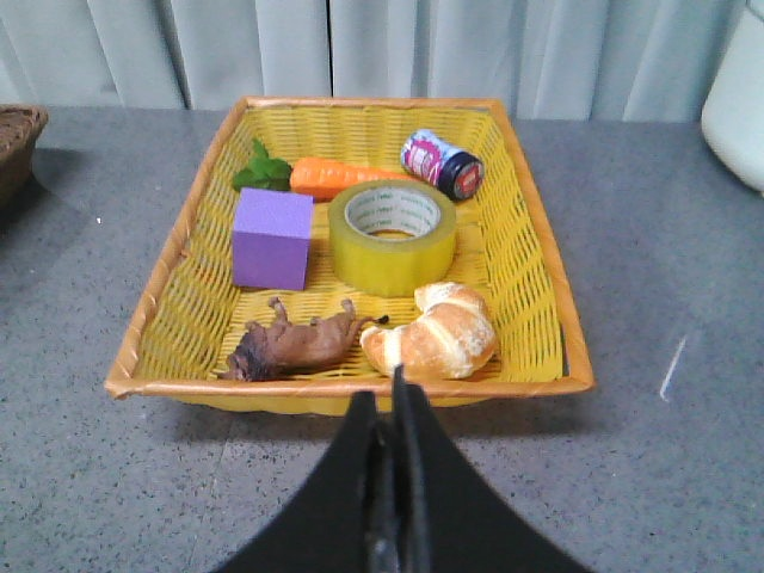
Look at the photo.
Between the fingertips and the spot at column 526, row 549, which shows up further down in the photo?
The spot at column 526, row 549

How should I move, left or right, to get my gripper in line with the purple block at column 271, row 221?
Left

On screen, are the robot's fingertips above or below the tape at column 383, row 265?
Below

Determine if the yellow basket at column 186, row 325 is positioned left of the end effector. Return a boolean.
True

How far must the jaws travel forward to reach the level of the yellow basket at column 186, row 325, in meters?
0.281 m

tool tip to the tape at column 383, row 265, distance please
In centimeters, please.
35.0 cm

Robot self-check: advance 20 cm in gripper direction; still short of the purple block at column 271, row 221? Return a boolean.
True

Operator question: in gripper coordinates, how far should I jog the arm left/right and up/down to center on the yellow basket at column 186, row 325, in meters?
Left by 0.141 m, then down by 0.111 m

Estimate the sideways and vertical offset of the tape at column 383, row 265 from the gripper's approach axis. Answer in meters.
Left by 0.001 m, then down by 0.087 m

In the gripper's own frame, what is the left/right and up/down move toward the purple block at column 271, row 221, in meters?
Left by 0.090 m, then down by 0.054 m

